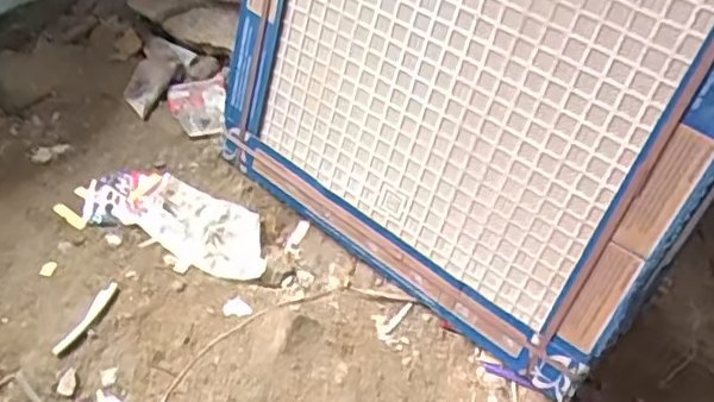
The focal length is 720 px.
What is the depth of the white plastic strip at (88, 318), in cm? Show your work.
Edges: (116, 282), (56, 356)
Physical size ≈ 12.1 cm
Size in the image = √((116 - 56)² + (356 - 282)²) = 95 px
Distance from the camera = focal length × physical size / size in the image = 720 × 12.1 / 95 = 91.7 cm
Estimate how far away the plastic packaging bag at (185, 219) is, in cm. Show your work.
Edges: (87, 187), (267, 263)
Physical size ≈ 27.3 cm
Size in the image = √((267 - 87)² + (263 - 187)²) = 195 px
Distance from the camera = focal length × physical size / size in the image = 720 × 27.3 / 195 = 100.8 cm
